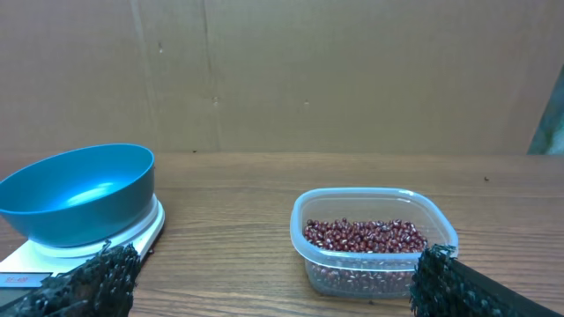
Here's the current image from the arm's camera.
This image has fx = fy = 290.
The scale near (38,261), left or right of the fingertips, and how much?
Close to 27.5 centimeters left.
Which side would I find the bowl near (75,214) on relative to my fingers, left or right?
That's left.
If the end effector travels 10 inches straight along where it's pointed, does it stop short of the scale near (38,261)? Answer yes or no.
no
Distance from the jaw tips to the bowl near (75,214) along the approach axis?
Still 16.1 centimeters.
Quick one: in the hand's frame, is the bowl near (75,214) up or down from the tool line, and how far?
Go 9.9 centimeters down.
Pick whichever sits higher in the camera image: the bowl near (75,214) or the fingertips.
In the camera image, the bowl near (75,214) appears higher than the fingertips.
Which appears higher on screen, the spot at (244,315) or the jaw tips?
The jaw tips are higher in the picture.
